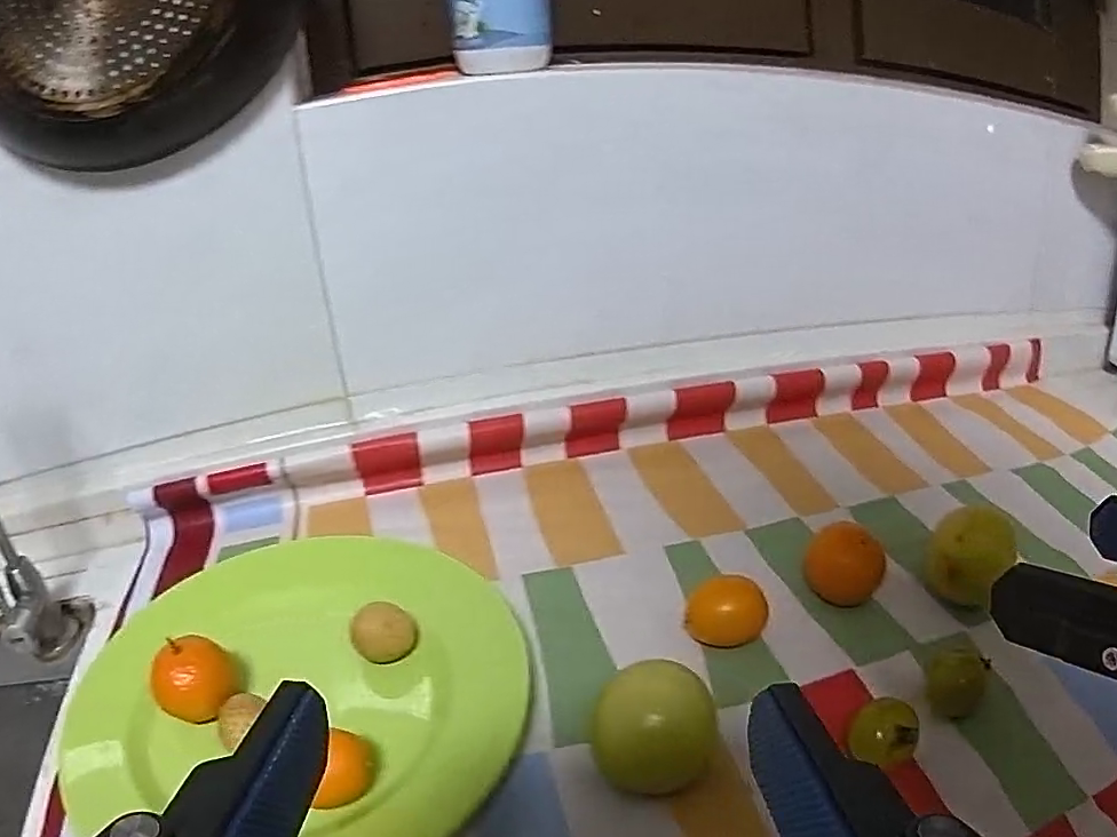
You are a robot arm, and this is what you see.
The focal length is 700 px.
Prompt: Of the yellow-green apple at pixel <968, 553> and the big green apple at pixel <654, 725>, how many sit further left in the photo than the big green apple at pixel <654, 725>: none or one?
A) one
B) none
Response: B)

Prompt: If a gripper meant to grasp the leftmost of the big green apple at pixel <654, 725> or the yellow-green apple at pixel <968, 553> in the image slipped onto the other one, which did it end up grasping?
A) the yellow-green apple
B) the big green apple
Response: A)

